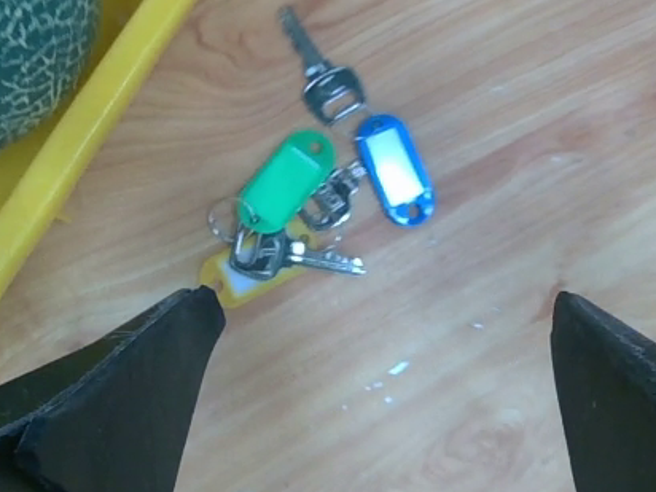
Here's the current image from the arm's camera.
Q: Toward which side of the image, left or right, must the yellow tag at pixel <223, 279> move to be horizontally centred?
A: right
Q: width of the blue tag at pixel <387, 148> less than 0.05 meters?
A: Yes.
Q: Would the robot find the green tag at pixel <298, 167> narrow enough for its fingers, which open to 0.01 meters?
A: No.
